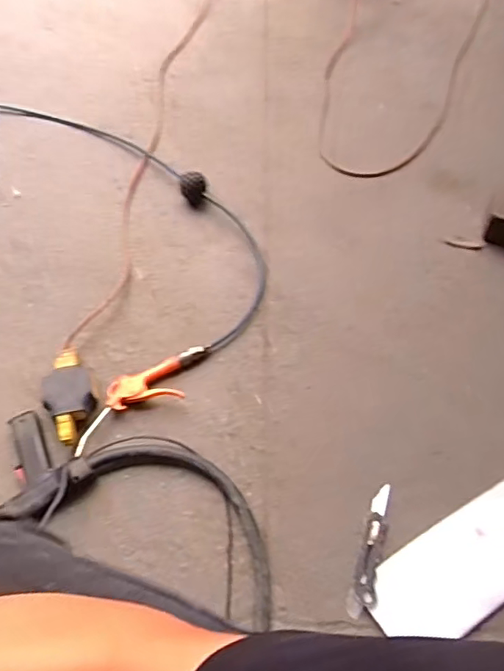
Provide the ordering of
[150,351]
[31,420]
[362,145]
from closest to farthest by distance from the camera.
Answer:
[31,420] < [150,351] < [362,145]

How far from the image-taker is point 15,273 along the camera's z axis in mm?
1085

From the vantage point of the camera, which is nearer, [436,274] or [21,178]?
[436,274]

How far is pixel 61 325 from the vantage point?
3.284 ft

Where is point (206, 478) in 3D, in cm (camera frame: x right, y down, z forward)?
(-7.3, 22.8, 85.5)

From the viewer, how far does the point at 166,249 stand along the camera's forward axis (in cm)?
107.1

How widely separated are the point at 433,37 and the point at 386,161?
479mm

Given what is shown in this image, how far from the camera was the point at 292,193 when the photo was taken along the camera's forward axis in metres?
1.110

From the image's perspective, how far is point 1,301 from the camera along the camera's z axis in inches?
41.38

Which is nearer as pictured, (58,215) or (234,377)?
(234,377)

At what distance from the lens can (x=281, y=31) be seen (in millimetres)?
1431

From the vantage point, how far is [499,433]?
36.88 inches

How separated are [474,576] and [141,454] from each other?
54.0 cm

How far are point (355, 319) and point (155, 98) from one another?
2.457ft

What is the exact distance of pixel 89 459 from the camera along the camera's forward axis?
856 millimetres

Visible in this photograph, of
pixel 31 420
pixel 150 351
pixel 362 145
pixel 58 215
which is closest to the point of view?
pixel 31 420

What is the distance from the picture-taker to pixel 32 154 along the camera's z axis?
4.026 ft

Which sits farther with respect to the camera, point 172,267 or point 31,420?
point 172,267

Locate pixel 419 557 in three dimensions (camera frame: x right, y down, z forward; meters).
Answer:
(0.253, 0.335, 0.810)

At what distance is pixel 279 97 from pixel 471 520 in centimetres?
101.7

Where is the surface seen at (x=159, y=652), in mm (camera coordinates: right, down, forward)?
(-52, 179, 303)

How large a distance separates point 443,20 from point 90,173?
3.402 feet

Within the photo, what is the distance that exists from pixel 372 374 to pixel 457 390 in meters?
0.155
